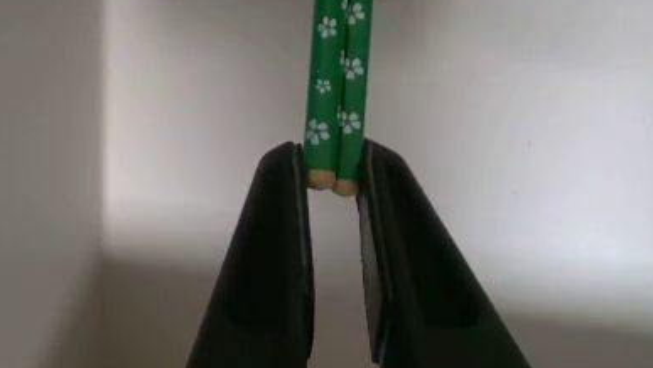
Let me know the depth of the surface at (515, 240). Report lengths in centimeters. 23.3 centimeters
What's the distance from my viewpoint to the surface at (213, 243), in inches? 9.2 inches
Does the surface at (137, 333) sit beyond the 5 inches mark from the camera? yes
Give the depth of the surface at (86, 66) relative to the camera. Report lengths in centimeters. 19.8 centimeters
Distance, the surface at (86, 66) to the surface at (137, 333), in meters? 0.122 meters
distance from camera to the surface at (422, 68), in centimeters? 20.9 centimeters
